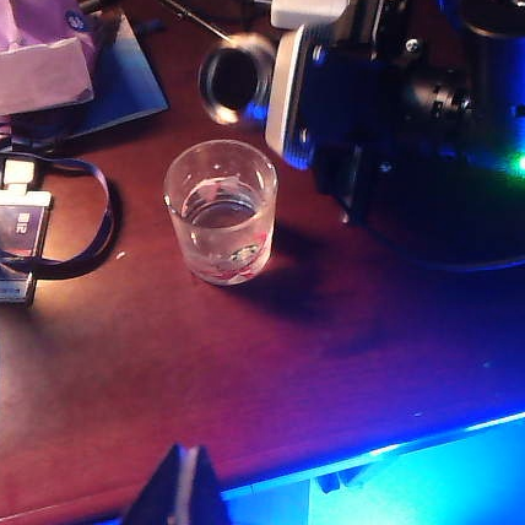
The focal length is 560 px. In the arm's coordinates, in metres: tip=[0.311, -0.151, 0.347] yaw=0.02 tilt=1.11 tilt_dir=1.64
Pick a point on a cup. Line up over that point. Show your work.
Cup: at (221, 212)
Spot straight below the gripper: below the image
Gap right in the image ≈ -0.031 m
Gap up in the image ≈ 0.242 m
Image right, in the arm's axes = (cos(yaw), sin(yaw)) = (cos(0.02), sin(0.02)) = (1.000, 0.020)
Image up, in the arm's axes = (-sin(yaw), cos(yaw)) = (-0.020, 1.000)
Move = gap right * image right + gap up * image up = -0.031 * (1.000, 0.020) + 0.242 * (-0.020, 1.000) = (-0.036, 0.241) m
Goal = tip + move = (0.311, -0.151) + (-0.036, 0.241) = (0.275, 0.090) m
Distance to move = sqrt((-0.036)^2 + 0.241^2) = 0.244 m
Lined up before moving (within 0.02 m)? 0.244 >= 0.02, so no
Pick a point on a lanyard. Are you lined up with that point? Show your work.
Lanyard: at (11, 237)
Spot straight below the gripper: below the image
Gap right in the image ≈ -0.207 m
Gap up in the image ≈ 0.233 m
Image right, in the arm's axes = (cos(yaw), sin(yaw)) = (cos(0.02), sin(0.02)) = (1.000, 0.020)
Image up, in the arm's axes = (-sin(yaw), cos(yaw)) = (-0.020, 1.000)
Move = gap right * image right + gap up * image up = -0.207 * (1.000, 0.020) + 0.233 * (-0.020, 1.000) = (-0.212, 0.229) m
Goal = tip + move = (0.311, -0.151) + (-0.212, 0.229) = (0.099, 0.078) m
Distance to move = sqrt((-0.212)^2 + 0.229^2) = 0.312 m
Lined up (within 0.02 m)? 0.312 >= 0.02, so no
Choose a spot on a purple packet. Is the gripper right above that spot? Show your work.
Purple packet: at (23, 39)
Spot straight below the gripper: below the image
Gap right in the image ≈ -0.191 m
Gap up in the image ≈ 0.365 m
Image right, in the arm's axes = (cos(yaw), sin(yaw)) = (cos(0.02), sin(0.02)) = (1.000, 0.020)
Image up, in the arm's axes = (-sin(yaw), cos(yaw)) = (-0.020, 1.000)
Move = gap right * image right + gap up * image up = -0.191 * (1.000, 0.020) + 0.365 * (-0.020, 1.000) = (-0.198, 0.361) m
Goal = tip + move = (0.311, -0.151) + (-0.198, 0.361) = (0.113, 0.210) m
Distance to move = sqrt((-0.198)^2 + 0.361^2) = 0.412 m
Lined up (within 0.02 m)? 0.412 >= 0.02, so no
